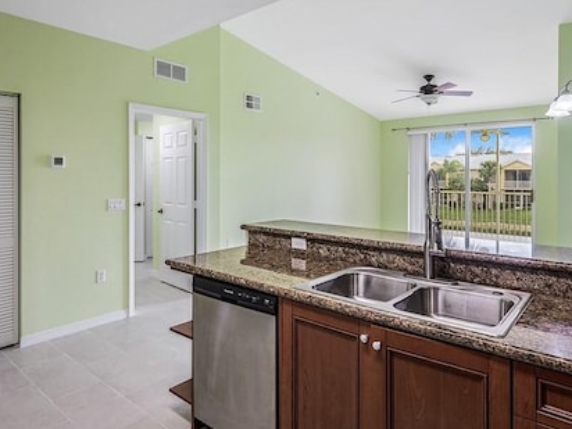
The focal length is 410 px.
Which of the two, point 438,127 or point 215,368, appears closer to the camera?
point 215,368

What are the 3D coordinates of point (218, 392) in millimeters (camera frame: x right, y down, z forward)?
(-325, 863, 2120)

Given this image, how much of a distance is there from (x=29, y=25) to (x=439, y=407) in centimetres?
376

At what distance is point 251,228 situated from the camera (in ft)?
9.26

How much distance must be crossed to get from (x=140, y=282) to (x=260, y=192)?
1868 mm

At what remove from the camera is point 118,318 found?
13.2 ft

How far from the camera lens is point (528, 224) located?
6.48 meters

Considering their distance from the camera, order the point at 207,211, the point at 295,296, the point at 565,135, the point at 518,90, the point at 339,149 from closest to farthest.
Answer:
1. the point at 295,296
2. the point at 565,135
3. the point at 207,211
4. the point at 518,90
5. the point at 339,149

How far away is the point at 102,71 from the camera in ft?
12.1

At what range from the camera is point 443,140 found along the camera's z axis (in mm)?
7246

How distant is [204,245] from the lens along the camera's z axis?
476 cm

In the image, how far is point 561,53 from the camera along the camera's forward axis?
3.76 meters

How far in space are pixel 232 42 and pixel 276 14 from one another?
0.82m

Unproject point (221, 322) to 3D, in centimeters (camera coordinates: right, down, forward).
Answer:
(-31, 51, 205)

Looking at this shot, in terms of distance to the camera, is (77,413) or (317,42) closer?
(77,413)

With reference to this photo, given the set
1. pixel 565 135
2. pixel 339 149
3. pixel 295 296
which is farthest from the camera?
pixel 339 149

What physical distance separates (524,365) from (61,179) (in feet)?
11.6

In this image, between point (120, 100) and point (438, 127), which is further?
point (438, 127)

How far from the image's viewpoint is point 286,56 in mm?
5420

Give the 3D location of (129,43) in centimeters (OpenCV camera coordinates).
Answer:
(-144, -159, 377)

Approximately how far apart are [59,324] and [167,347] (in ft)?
3.27

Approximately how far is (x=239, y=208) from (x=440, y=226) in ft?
11.5

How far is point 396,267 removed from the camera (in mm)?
2092
